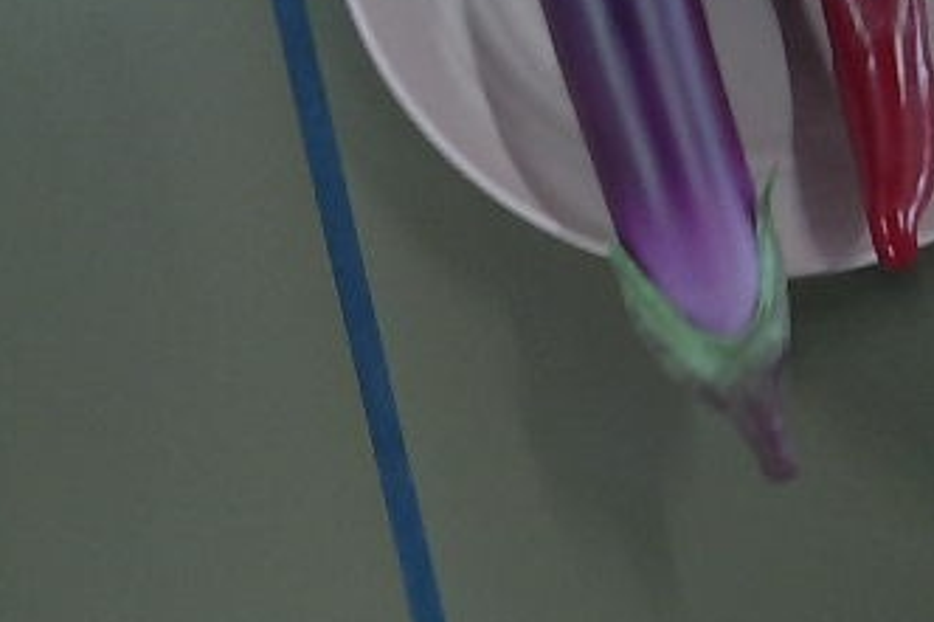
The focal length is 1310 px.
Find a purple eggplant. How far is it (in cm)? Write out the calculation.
Pixel: (699, 263)
Edge pixels: (571, 98), (716, 64)
Size in pixels = √((716 - 571)² + (98 - 64)²) = 149 px
Actual size ≈ 3.7 cm
Depth = focal length × actual size / size in pixels = 1310 × 3.7 / 149 = 32.5 cm
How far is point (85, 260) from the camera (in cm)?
39.5
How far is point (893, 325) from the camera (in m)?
0.357
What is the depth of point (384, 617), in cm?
38.9
